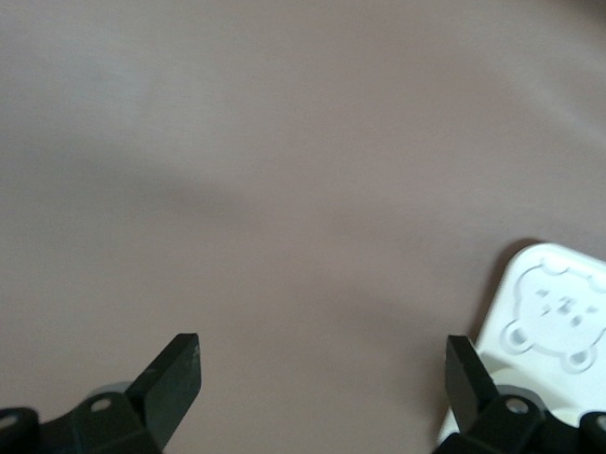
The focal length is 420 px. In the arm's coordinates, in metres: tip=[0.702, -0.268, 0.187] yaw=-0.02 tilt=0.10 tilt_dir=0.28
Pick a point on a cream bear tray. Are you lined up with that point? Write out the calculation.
Cream bear tray: at (584, 332)
Going straight down, the gripper lands at: (315, 261)
Offset right in the picture ~ 0.242 m
Offset up in the picture ~ -0.073 m
Picture right, in the arm's axes = (cos(yaw), sin(yaw)) = (cos(-0.02), sin(-0.02)) = (1.000, -0.020)
Picture up, in the arm's axes = (-sin(yaw), cos(yaw)) = (0.020, 1.000)
Move = offset right * picture right + offset up * picture up = 0.242 * (1.000, -0.020) + (-0.073) * (0.020, 1.000) = (0.241, -0.078) m
Target = tip + move = (0.702, -0.268) + (0.241, -0.078) = (0.943, -0.346) m
Distance to move = sqrt(0.241**2 + (-0.078)**2) = 0.253 m
Lined up (within 0.02 m)? 0.253 >= 0.02, so no
